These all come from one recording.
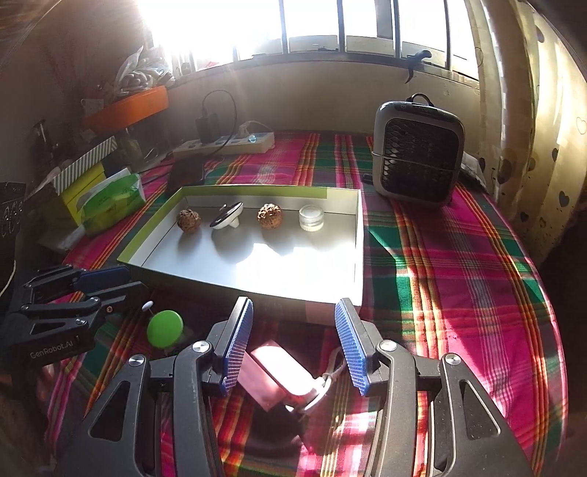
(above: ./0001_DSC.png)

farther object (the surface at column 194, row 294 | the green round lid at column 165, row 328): The surface at column 194, row 294
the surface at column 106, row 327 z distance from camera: 170 mm
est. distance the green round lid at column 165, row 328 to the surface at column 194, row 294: 47 mm
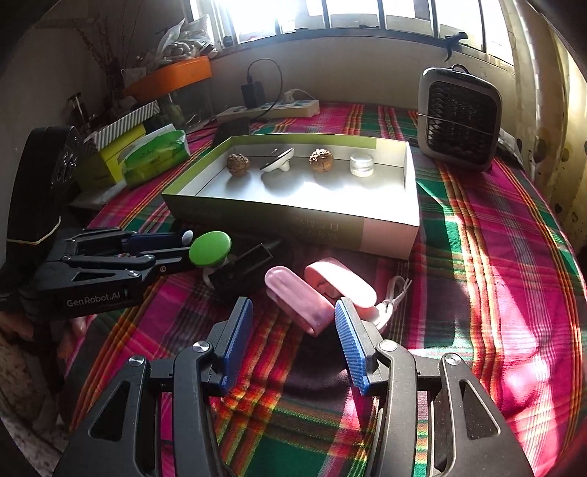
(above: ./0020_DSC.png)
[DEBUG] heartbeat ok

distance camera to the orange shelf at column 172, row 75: 392 mm
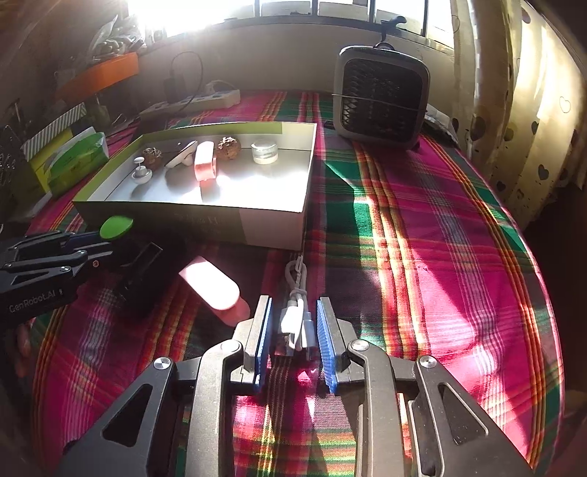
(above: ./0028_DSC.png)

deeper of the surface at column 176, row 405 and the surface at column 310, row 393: The surface at column 310, row 393
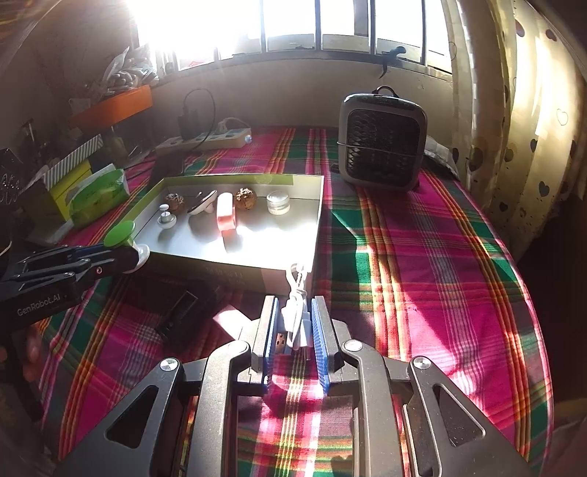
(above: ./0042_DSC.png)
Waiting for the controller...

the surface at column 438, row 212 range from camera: 265 mm
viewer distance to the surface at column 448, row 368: 126 mm
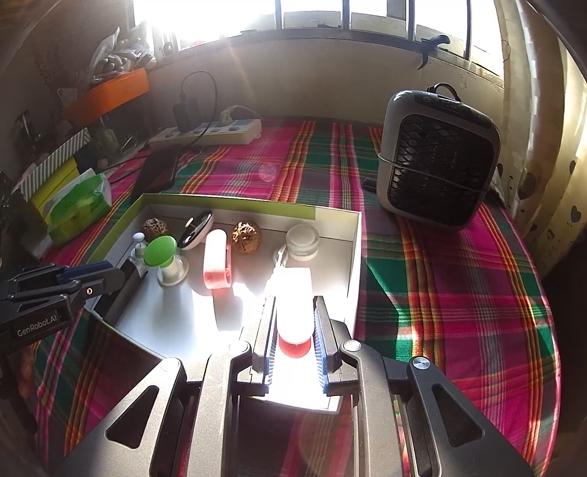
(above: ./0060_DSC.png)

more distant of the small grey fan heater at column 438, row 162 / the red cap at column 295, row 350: The small grey fan heater
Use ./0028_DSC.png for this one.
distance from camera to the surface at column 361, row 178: 212 mm
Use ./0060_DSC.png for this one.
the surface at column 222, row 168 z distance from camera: 302 mm
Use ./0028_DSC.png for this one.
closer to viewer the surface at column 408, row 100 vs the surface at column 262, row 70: The surface at column 408, row 100
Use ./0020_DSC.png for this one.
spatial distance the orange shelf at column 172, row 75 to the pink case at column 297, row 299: 623 mm
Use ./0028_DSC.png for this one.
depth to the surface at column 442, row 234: 165 mm
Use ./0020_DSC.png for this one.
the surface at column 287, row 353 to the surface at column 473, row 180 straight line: 297 mm
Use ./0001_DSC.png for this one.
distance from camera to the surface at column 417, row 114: 194 mm
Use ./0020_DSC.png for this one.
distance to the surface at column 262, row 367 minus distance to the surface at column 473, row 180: -94 mm
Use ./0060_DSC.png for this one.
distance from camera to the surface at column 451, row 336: 135 mm
